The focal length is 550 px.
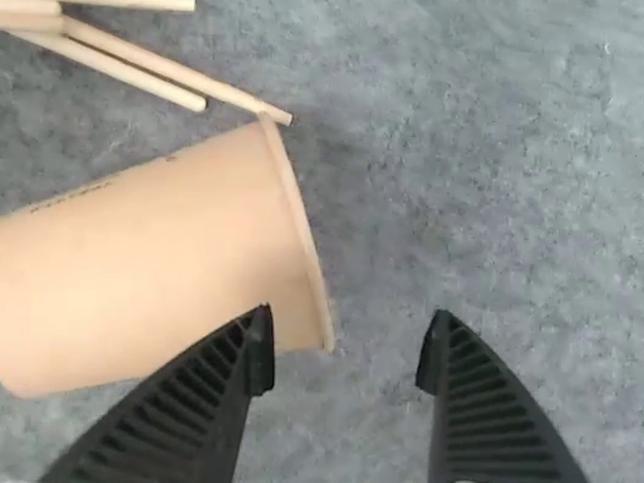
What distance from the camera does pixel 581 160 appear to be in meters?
0.240

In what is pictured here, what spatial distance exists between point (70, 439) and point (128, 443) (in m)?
0.123

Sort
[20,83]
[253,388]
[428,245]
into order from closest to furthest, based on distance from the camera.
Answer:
[253,388], [20,83], [428,245]

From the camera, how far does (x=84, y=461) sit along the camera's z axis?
0.270ft

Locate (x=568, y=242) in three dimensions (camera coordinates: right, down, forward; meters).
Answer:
(0.106, 0.001, 0.238)

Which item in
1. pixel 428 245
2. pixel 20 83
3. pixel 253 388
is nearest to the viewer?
pixel 253 388

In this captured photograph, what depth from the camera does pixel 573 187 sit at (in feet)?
0.784

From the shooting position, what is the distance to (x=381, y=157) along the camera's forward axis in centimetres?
21.5

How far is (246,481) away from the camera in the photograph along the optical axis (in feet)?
0.669

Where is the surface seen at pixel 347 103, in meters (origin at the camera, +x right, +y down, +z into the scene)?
(0.010, -0.053, 0.211)

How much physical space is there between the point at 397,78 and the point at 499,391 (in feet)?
0.479

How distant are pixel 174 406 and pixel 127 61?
0.448 feet

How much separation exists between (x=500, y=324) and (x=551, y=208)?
0.054m

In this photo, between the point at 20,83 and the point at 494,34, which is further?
the point at 494,34

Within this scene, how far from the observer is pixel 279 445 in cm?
20.7

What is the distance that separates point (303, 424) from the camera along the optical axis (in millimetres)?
209

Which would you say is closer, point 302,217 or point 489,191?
point 302,217

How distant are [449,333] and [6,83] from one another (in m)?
0.162

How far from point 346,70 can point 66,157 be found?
106 mm

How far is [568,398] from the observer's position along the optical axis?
0.239 m

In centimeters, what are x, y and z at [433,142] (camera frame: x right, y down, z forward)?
(4.5, -4.0, 22.1)

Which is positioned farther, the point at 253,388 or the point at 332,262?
the point at 332,262

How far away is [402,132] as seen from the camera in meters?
0.218
